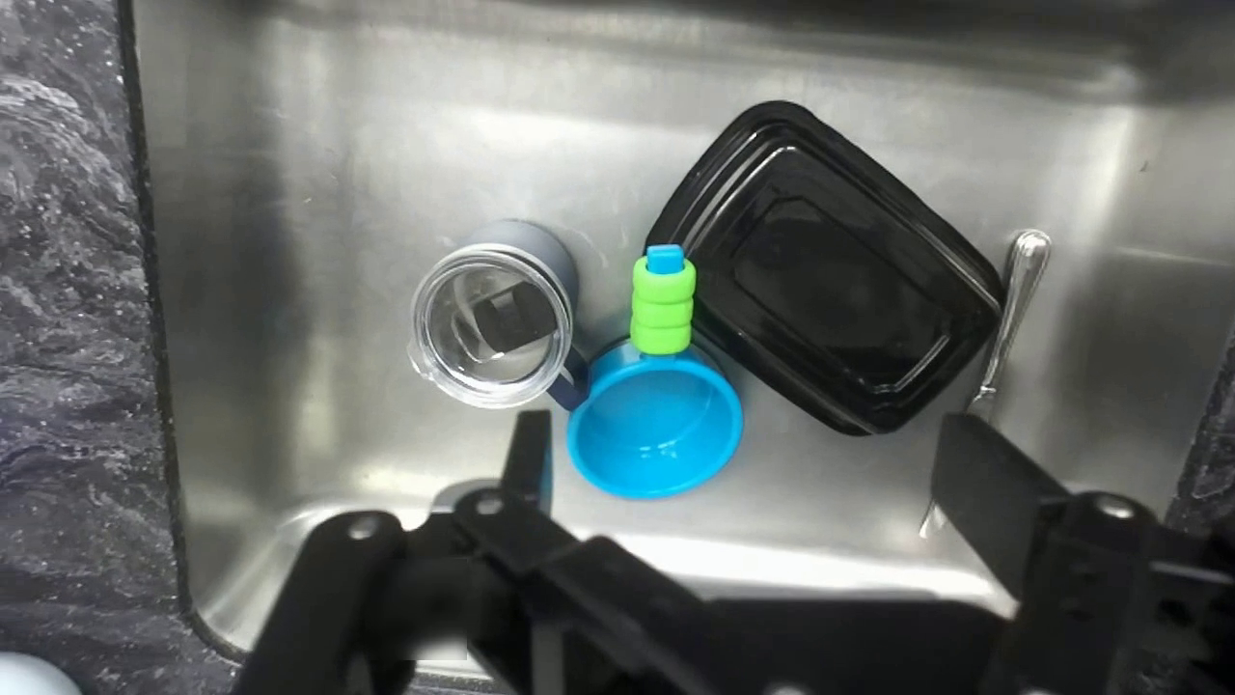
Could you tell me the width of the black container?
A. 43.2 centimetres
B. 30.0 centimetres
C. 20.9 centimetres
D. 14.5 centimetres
D
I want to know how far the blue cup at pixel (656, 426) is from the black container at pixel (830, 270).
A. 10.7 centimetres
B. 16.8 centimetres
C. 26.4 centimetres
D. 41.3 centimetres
B
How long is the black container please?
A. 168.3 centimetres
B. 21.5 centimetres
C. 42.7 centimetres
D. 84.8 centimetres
B
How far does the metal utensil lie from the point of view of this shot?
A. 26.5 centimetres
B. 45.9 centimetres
B
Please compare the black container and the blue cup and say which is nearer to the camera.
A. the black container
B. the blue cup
A
